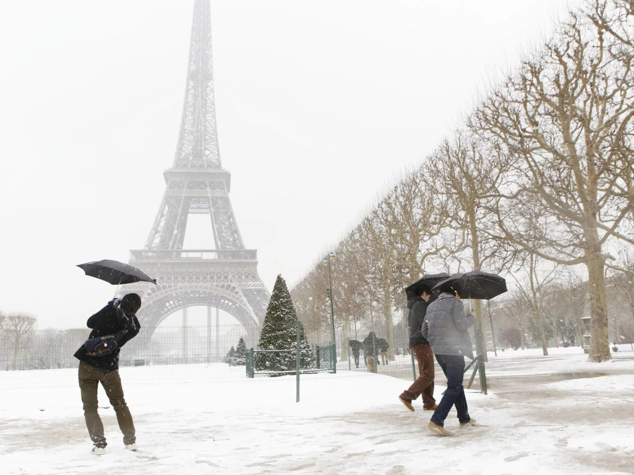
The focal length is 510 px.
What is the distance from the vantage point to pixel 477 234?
2386cm

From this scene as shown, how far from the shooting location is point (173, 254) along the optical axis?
55.1 m

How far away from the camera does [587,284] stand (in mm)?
31831

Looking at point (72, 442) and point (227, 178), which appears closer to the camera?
point (72, 442)

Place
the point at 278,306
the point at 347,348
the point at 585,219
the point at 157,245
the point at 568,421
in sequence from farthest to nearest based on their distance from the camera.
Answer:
the point at 157,245, the point at 347,348, the point at 278,306, the point at 585,219, the point at 568,421

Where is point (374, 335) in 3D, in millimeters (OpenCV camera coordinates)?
(1633, 2816, 14458)

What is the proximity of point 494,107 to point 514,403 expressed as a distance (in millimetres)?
11602

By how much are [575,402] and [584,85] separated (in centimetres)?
1146

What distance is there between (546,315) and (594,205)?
3647cm

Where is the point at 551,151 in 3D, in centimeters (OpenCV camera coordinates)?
(678, -250, 1464)

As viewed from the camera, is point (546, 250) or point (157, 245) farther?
point (157, 245)

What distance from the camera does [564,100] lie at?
15019mm

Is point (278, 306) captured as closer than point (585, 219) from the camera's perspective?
No

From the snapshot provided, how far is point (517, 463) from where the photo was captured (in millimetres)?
3802

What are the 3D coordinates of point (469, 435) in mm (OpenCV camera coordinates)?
(1499, 1956, 4978)

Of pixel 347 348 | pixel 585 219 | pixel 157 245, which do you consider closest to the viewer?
pixel 585 219

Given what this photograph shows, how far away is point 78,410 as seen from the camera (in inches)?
353

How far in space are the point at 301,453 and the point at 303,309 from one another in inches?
1405

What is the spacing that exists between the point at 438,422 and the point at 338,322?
32.6m

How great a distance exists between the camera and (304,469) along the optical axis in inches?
156

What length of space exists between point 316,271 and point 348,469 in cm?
3324

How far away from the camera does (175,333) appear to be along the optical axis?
18055 millimetres

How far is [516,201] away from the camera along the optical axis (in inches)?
722
